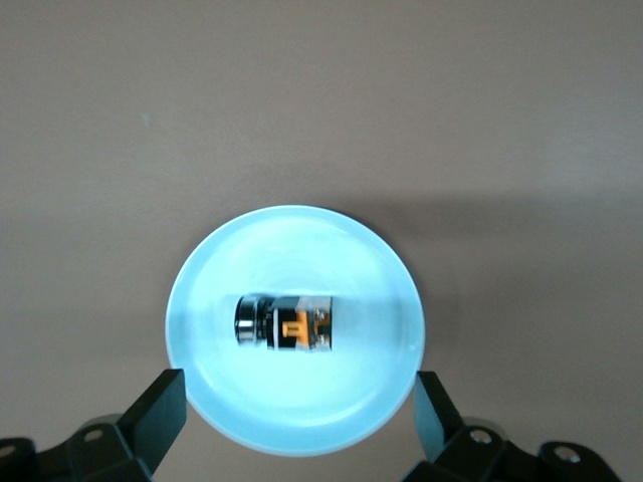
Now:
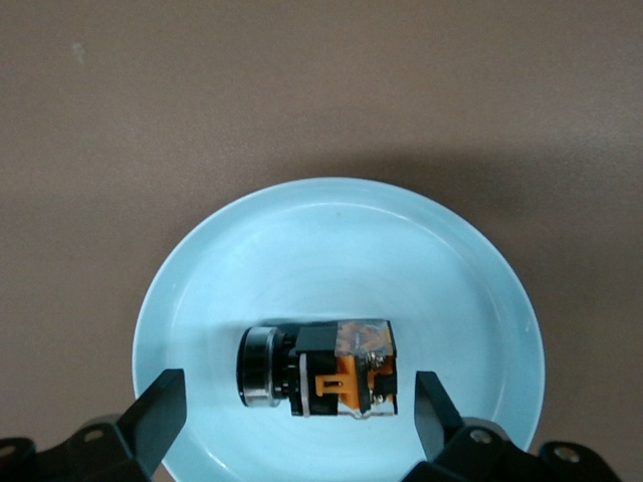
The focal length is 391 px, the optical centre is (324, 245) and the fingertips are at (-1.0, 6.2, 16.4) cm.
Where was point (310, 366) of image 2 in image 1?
[280, 316]
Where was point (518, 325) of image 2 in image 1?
[410, 303]
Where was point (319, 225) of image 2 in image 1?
[291, 234]
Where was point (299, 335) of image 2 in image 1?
[274, 301]
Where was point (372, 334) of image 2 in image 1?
[320, 302]
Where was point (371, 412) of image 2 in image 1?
[315, 348]
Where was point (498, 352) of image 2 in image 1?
[400, 320]
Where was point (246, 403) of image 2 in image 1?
[240, 341]
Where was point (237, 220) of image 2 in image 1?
[239, 229]
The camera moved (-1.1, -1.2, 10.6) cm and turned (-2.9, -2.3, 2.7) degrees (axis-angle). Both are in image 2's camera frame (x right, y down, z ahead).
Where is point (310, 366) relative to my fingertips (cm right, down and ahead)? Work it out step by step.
Match in image 1: (280, 316)
Lens distortion: small
Without the rotation = (280, 316) rotated by (2.9, 2.3, -2.7) degrees = (299, 297)
Shift in y = 297 - 366 = -69 px
Pixels from centre = 297 - 245 = 52 px
Depth = (focal length · move down - pixels from centre · move ahead) / shift = (391 · (-1.2) - 52 · 10.6) / (-69) = (-469.2 - 551.2) / (-69) = -1020.4 / (-69) = 14.8 cm
Right of the camera = (x - centre x) · depth / focal length = (310 - 324) · 14.8 / 391 = -0.5 cm
Down from the camera = (y - centre y) · depth / focal length = (366 - 245) · 14.8 / 391 = 4.6 cm
From the fingertips = (right, down, depth) - fingertips = (-0.5, 4.6, 14.8) - (-1.0, 6.2, 16.4) = (0.5, -1.6, -1.6) cm
Would closing now pinch that exact spot? maybe
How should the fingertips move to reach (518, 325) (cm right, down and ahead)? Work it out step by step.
Match in image 1: (410, 303)
Lens distortion: small
Without the rotation = (410, 303) rotated by (2.9, 2.3, -2.7) degrees = (428, 279)
Shift in x = 428 - 518 = -90 px
Pixels from centre = 428 - 324 = 104 px
Depth = (focal length · move right - pixels from centre · move ahead) / shift = (391 · (-1.1) - 104 · 10.6) / (-90) = (-430.1 - 1102.4) / (-90) = -1532.5 / (-90) = 17.0 cm
Right of the camera = (x - centre x) · depth / focal length = (518 - 324) · 17.0 / 391 = 8.4 cm
Down from the camera = (y - centre y) · depth / focal length = (325 - 245) · 17.0 / 391 = 3.5 cm
From the fingertips = (right, down, depth) - fingertips = (8.4, 3.5, 17.0) - (-1.0, 6.2, 16.4) = (9.4, -2.7, 0.6) cm
Would closing now pinch that exact spot? no
